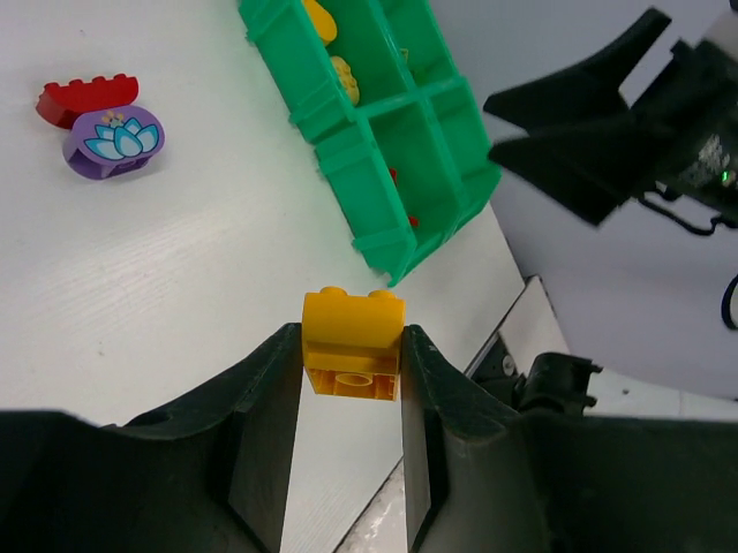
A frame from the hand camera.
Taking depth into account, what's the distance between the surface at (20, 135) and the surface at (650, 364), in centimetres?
88.6 centimetres.
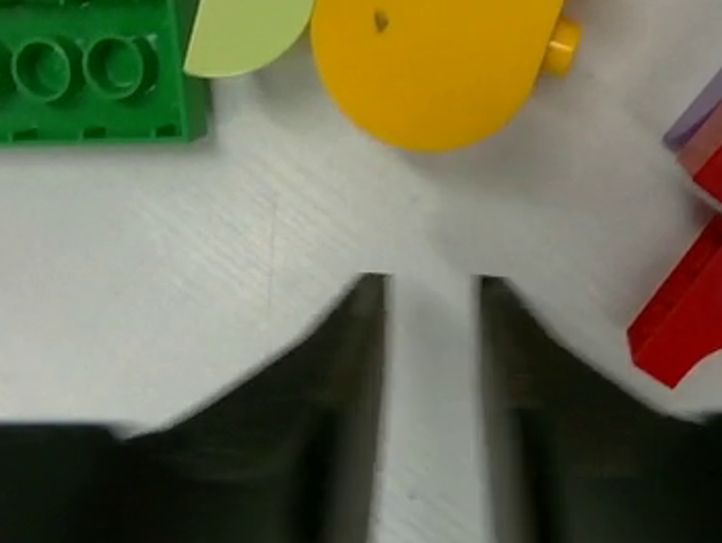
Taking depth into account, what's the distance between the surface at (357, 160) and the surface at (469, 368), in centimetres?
5.1 centimetres.
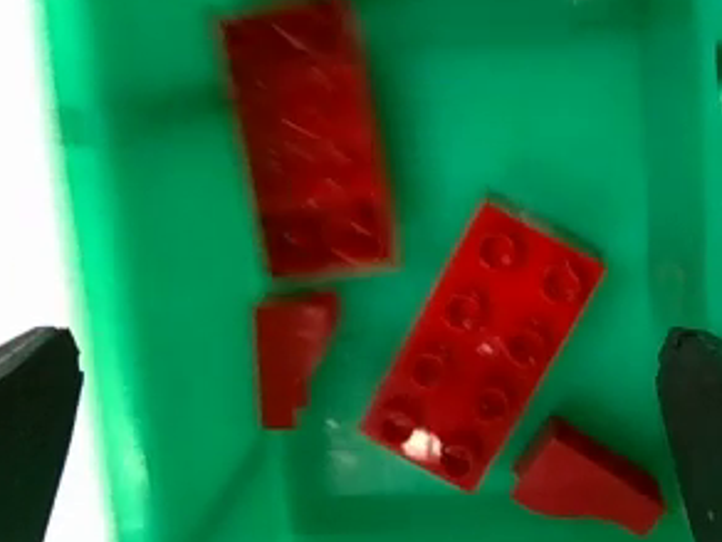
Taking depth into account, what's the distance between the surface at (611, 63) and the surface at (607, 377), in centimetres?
7.5 centimetres.
